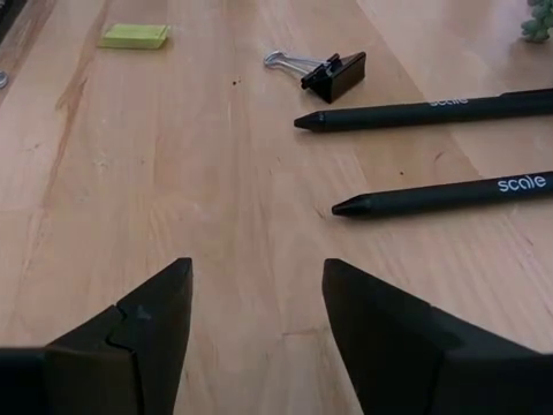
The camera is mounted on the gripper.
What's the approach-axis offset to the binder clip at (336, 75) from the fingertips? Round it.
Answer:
11 cm
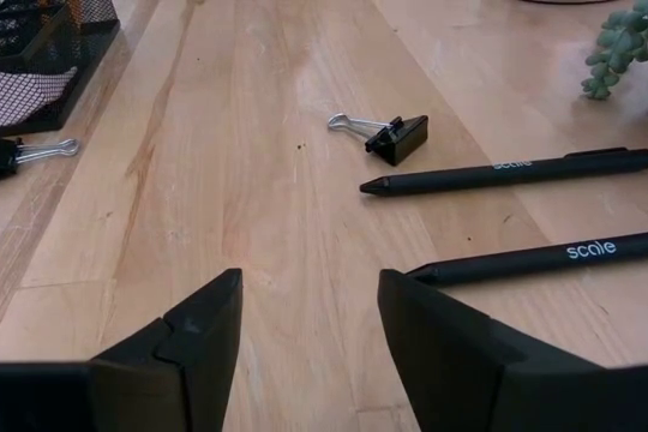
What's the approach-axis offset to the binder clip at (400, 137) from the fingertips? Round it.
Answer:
11 cm
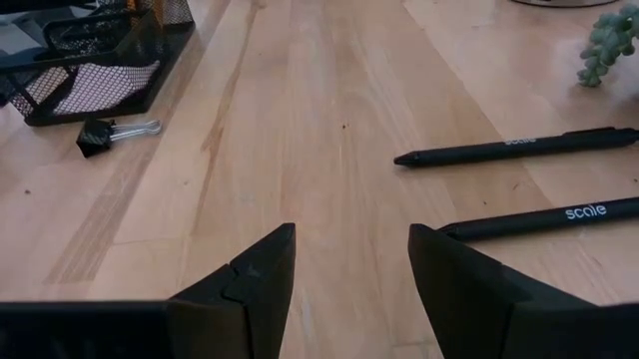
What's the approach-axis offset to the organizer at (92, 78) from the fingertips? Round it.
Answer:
21 cm
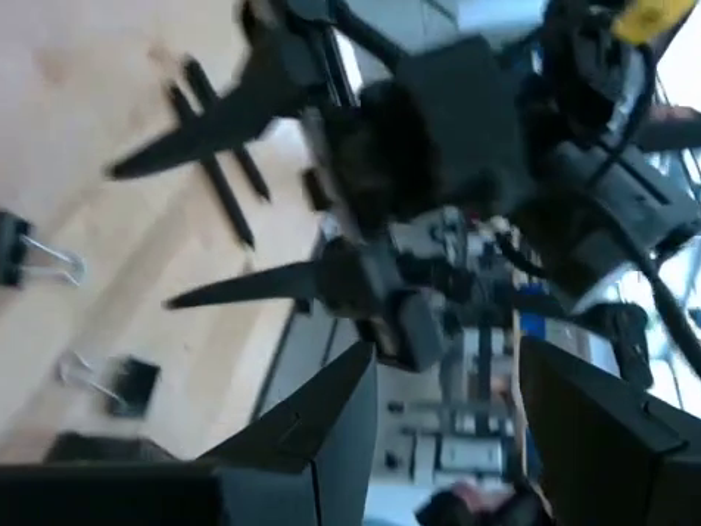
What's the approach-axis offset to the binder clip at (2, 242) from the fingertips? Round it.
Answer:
10 cm
